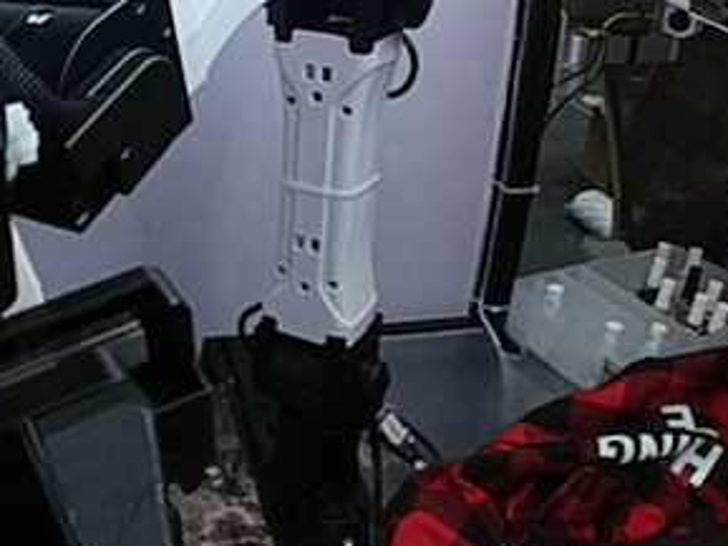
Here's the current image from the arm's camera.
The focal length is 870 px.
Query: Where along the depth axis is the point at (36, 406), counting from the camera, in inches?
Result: 5.3
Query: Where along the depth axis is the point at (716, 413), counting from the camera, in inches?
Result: 27.2
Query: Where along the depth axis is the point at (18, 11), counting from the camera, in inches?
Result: 9.8
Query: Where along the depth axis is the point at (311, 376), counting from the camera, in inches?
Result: 21.5
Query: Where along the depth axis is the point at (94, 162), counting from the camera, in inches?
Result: 8.9
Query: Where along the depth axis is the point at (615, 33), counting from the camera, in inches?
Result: 32.1
